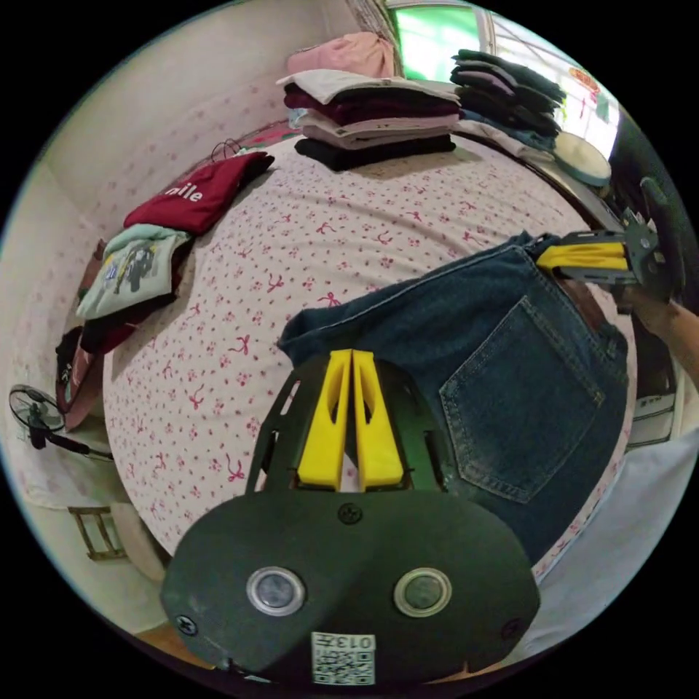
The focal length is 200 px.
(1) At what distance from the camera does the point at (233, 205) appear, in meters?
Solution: ~0.401 meters
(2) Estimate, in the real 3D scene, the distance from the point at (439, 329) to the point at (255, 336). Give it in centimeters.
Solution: ~22.8 centimeters
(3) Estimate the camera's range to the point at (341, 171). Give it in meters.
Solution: ~0.384 meters
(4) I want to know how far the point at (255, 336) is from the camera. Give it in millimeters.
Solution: ~262 millimeters
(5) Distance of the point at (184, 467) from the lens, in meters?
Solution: ~0.214 meters
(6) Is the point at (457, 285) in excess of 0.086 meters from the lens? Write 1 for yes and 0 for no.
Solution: 1
